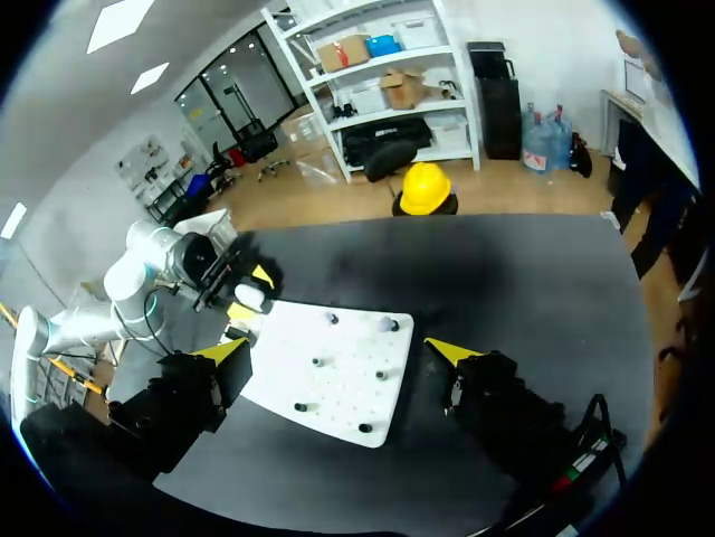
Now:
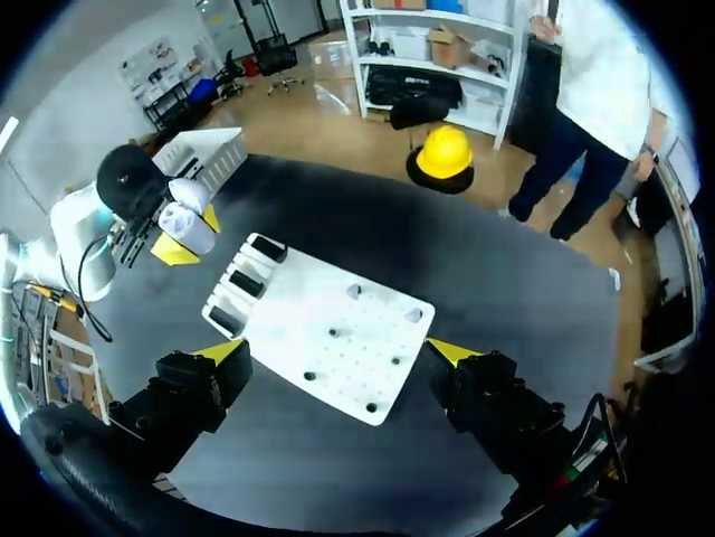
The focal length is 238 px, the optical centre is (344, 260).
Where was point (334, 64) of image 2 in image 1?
[308, 137]
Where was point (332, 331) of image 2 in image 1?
[315, 361]
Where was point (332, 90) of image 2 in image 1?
[314, 163]
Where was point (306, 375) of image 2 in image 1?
[297, 406]
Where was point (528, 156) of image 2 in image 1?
[511, 163]
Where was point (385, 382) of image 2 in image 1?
[376, 400]
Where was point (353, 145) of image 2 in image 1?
[345, 211]
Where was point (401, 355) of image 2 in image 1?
[387, 370]
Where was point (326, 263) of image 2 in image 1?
[306, 304]
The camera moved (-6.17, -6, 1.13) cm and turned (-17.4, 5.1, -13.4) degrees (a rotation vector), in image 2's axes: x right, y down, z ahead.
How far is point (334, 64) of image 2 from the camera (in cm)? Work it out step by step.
Same point in image 1: (308, 137)
Lens distortion: too large to triangulate
Depth by eye ≈ 139.9 cm
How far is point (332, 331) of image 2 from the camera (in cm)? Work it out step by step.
Same point in image 1: (315, 361)
Lens distortion: too large to triangulate
Depth by eye ≈ 27.1 cm
